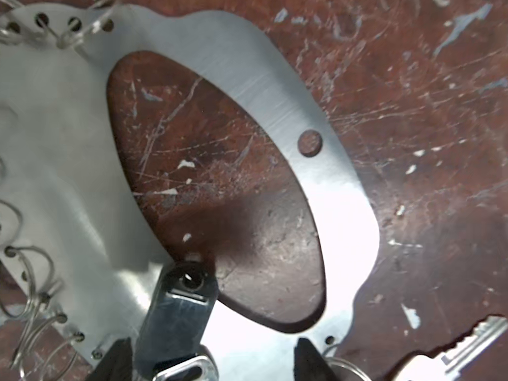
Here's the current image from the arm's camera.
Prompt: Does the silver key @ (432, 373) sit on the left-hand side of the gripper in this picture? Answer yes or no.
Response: no

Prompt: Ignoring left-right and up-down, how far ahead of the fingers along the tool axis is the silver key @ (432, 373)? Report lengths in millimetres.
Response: about 26 mm

